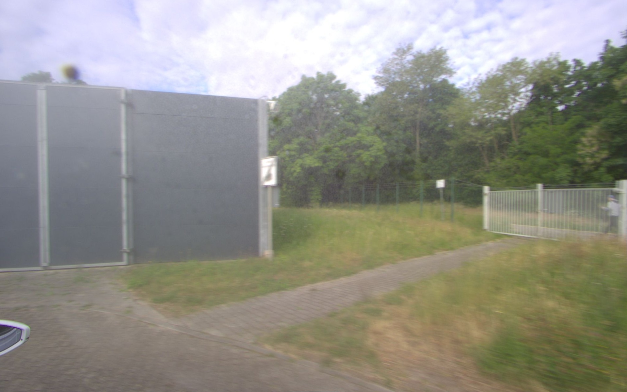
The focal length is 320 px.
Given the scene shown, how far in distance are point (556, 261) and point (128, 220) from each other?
839cm

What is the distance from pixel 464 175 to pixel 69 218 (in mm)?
36021

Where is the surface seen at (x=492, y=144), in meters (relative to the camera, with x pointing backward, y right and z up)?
(-32.17, 17.90, 5.55)

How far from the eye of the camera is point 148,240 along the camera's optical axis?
23.5ft

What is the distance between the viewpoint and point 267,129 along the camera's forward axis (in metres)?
7.78

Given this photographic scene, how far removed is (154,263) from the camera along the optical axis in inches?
262

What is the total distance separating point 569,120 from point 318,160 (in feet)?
72.1

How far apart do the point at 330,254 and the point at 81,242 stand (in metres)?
5.43

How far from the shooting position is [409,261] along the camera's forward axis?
25.7 feet

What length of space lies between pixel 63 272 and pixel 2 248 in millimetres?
1308

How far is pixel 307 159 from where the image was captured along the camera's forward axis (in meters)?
28.3

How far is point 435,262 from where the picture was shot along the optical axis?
772 cm

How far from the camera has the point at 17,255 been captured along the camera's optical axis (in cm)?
649

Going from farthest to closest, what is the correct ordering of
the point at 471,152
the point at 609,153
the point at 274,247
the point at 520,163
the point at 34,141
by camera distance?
the point at 471,152 → the point at 520,163 → the point at 609,153 → the point at 274,247 → the point at 34,141

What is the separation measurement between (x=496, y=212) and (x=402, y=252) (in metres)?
7.63

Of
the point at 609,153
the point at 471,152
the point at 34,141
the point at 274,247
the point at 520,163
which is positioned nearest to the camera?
the point at 34,141

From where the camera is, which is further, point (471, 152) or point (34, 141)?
point (471, 152)

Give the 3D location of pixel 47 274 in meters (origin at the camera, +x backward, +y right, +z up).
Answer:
(-6.26, -5.20, -1.35)

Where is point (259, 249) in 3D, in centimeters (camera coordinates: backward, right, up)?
(-770, -131, -110)

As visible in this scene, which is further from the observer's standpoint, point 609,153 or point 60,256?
point 609,153

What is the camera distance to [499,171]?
27.0 m

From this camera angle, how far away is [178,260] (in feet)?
24.0

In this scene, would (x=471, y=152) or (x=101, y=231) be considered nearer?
(x=101, y=231)
